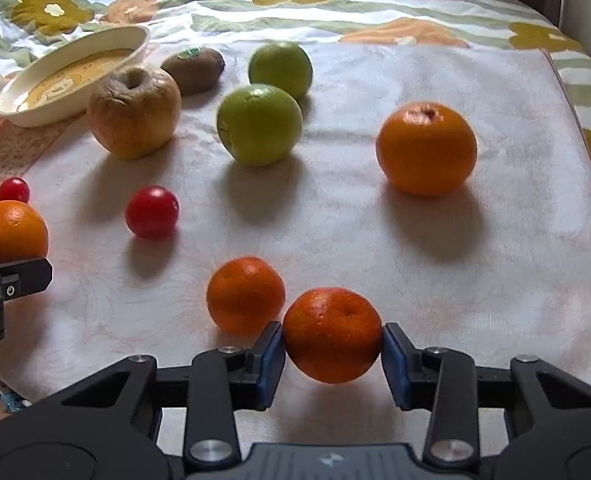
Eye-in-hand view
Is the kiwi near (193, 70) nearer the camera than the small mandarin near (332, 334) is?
no
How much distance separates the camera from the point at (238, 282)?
17.4 cm
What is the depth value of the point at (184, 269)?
21.9 cm
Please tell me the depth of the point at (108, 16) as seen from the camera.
115.0 cm
